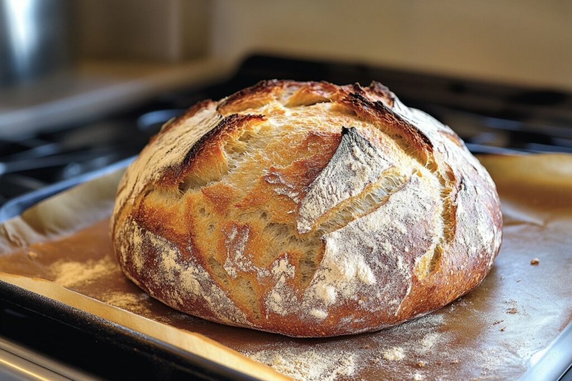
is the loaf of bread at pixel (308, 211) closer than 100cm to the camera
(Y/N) Y.
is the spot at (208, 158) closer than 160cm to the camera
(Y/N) Y.
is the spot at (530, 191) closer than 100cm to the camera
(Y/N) Y.
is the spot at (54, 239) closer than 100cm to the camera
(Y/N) Y.
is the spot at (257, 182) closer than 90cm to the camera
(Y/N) Y.
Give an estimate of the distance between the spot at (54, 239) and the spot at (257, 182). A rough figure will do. ~8in.
